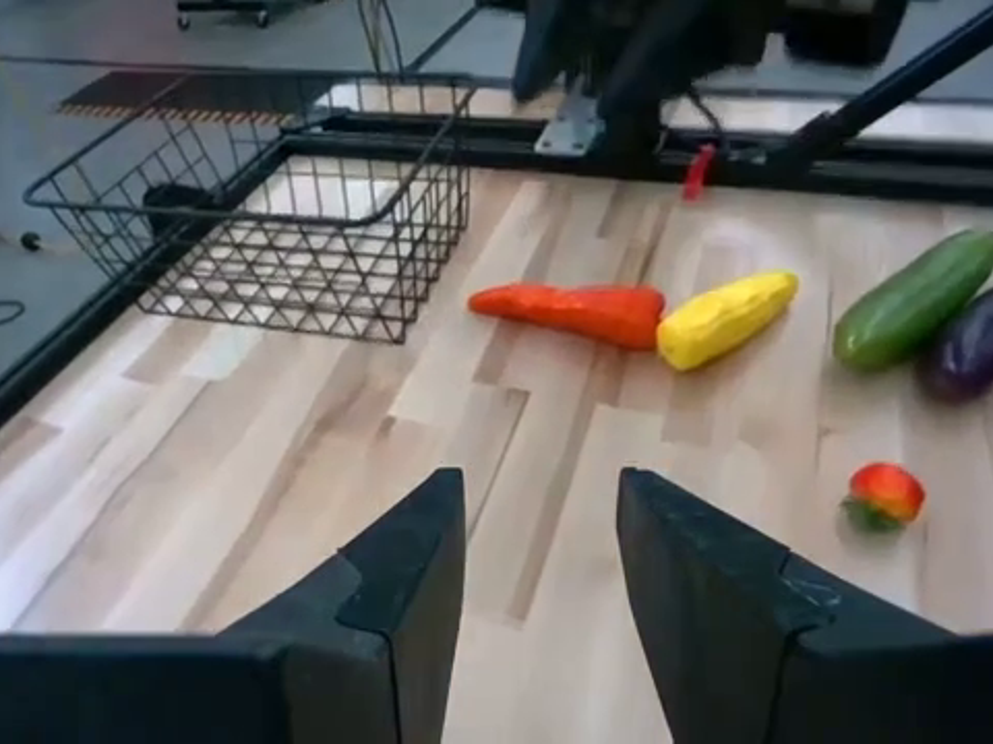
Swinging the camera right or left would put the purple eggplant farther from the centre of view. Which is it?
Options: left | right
left
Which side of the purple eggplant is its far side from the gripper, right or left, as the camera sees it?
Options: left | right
right
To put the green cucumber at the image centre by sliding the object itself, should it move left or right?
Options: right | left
left
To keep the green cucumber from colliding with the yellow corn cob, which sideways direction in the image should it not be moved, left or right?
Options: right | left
left
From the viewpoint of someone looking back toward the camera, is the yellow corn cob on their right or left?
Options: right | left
left
